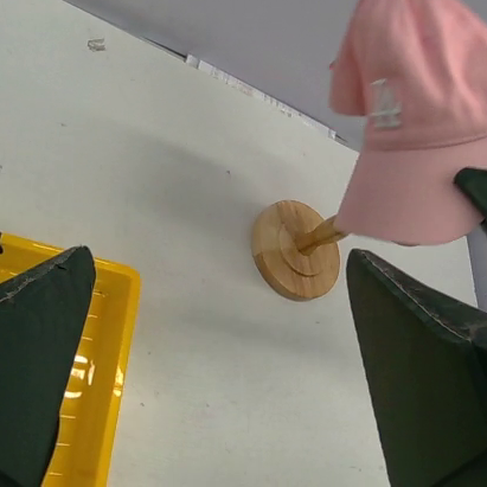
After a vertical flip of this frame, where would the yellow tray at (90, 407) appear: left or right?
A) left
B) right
A) left
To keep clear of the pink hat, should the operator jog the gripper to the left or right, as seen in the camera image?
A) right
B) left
B) left
